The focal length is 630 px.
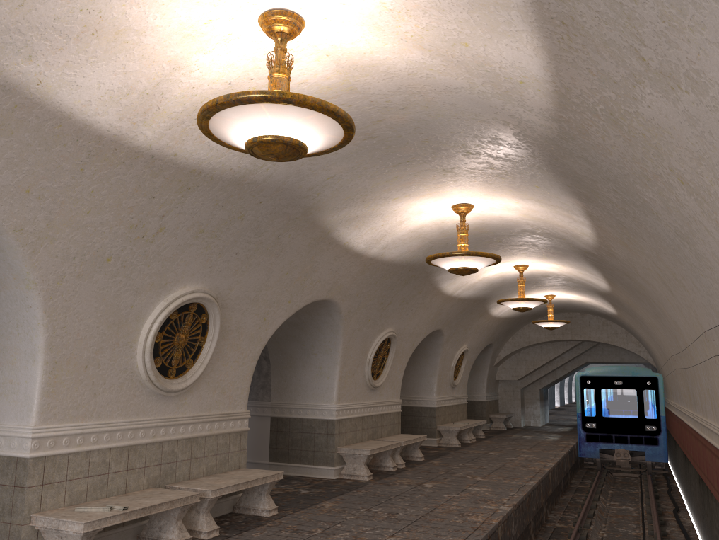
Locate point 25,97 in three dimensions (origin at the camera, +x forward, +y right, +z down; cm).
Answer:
(414, -221, -114)

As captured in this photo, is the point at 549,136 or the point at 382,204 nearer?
the point at 549,136

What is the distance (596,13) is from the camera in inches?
107

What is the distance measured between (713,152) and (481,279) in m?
10.8

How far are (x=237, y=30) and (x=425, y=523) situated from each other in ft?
19.2

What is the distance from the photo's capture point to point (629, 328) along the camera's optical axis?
60.8ft

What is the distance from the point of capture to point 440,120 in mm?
5610

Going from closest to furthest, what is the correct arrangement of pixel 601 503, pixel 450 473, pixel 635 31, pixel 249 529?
pixel 635 31 < pixel 249 529 < pixel 450 473 < pixel 601 503

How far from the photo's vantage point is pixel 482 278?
13545 mm

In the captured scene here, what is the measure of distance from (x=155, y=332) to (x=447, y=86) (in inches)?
149

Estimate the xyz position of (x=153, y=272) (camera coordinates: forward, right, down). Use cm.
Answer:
(621, -205, 2)

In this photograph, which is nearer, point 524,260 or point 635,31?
point 635,31

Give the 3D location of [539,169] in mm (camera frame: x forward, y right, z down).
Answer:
(6184, 1771, -990)

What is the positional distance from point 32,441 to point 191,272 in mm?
2196

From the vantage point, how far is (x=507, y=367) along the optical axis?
2288 centimetres

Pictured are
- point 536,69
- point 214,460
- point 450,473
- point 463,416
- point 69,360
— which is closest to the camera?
point 536,69

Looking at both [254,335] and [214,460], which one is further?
[254,335]

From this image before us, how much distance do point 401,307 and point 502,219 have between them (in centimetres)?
355

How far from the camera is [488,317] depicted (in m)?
17.6

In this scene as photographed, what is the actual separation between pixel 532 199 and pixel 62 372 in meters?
5.45

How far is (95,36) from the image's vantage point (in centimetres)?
398

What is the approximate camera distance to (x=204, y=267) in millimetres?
6807

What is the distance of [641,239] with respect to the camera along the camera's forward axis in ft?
20.1
